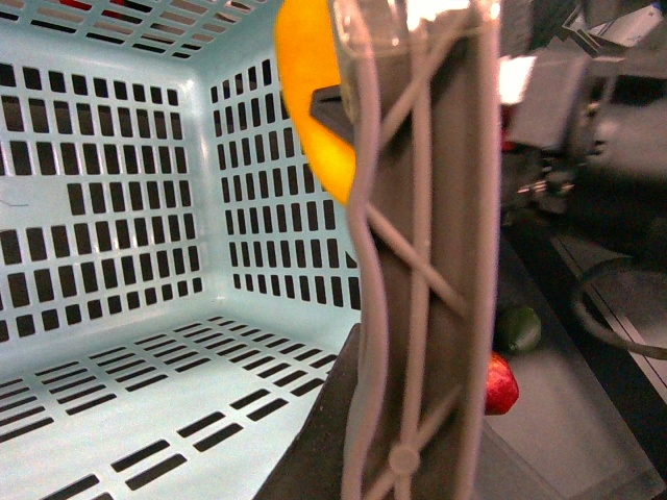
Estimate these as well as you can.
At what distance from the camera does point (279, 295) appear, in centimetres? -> Approx. 32.9 cm
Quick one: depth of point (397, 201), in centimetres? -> Approx. 7.4 cm
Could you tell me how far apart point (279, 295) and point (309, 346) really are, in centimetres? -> Approx. 5.9 cm
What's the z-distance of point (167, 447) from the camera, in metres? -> Approx. 0.196 m
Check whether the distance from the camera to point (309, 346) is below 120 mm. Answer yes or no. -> No
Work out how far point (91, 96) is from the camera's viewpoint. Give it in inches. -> Approx. 11.3 in
